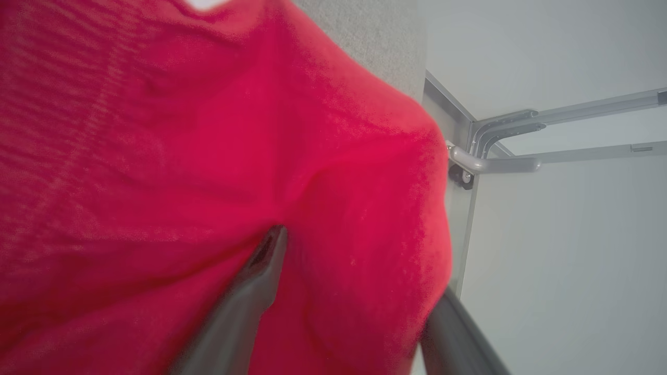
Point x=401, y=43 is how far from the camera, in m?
0.185
